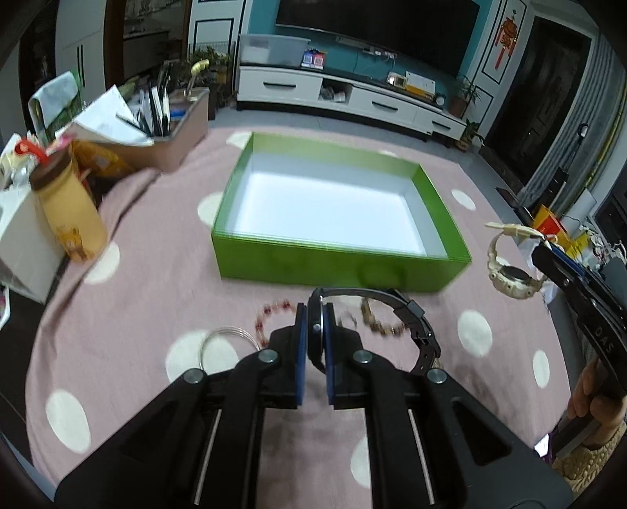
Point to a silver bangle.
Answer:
(223, 341)

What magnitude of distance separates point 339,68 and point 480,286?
204.2 cm

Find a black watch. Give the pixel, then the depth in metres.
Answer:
(408, 313), 0.133 metres

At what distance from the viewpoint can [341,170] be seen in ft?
1.215

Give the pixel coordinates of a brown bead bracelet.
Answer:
(382, 327)

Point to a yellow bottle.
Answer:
[71,212]

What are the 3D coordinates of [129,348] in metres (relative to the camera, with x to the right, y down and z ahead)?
(-0.181, 0.099, 0.170)

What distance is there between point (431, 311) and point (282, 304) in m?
0.182

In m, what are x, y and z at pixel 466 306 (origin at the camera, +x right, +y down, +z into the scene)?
(0.215, 0.083, 0.283)

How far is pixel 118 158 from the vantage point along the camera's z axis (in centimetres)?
26.4

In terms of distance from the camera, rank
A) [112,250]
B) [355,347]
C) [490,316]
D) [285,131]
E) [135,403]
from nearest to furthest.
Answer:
[355,347]
[135,403]
[112,250]
[490,316]
[285,131]

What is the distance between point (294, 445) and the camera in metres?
0.155

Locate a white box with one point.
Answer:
(20, 251)

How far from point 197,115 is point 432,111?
202.4 cm

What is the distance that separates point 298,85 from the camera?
1.449 m

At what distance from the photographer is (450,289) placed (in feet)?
0.976

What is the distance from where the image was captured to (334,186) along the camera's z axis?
0.382 metres

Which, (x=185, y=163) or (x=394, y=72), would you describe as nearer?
(x=185, y=163)

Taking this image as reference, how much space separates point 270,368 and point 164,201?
0.324 metres

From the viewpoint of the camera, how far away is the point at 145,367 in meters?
0.165

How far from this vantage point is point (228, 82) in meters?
1.454

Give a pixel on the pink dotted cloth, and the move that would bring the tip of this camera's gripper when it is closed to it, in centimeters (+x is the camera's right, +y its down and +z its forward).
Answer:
(137, 274), offset (-20.1, -0.4, 9.1)

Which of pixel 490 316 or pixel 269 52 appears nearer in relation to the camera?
pixel 490 316
